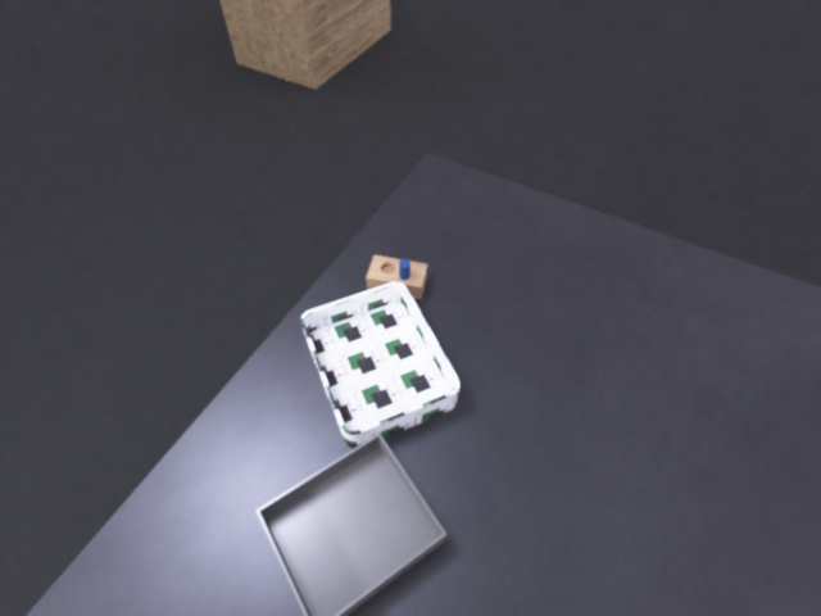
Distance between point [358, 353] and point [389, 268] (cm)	14 cm
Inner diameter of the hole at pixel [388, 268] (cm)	2 cm
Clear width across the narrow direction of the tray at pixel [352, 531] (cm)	12 cm
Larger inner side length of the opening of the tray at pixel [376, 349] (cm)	17 cm
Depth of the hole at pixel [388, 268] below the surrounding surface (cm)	1 cm
